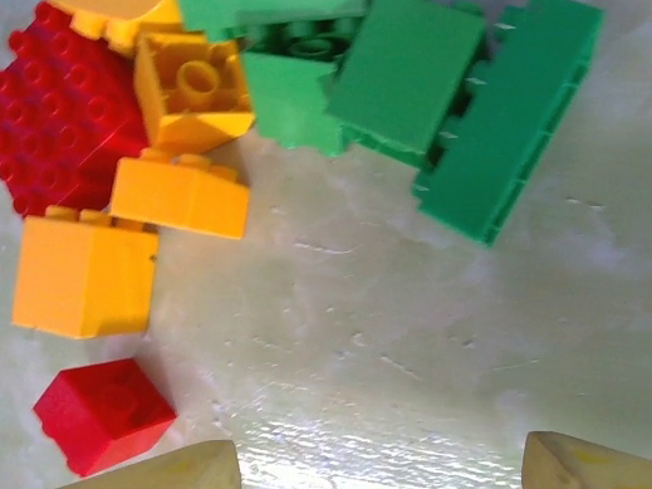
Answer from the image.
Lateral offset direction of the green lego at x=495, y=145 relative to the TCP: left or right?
right
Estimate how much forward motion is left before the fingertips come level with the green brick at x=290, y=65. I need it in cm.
8.5
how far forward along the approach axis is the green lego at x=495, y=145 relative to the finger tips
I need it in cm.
5.6
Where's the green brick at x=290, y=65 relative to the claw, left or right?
left
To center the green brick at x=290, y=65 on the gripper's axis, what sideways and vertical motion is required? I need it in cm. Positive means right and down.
-2.5, -6.6
